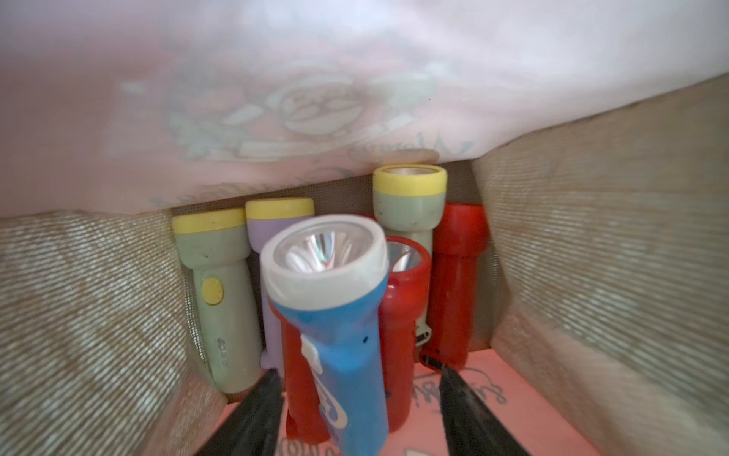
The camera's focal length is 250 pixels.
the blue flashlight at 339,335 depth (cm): 9.8
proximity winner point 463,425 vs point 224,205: point 463,425
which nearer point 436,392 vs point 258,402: point 258,402
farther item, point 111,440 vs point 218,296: point 218,296
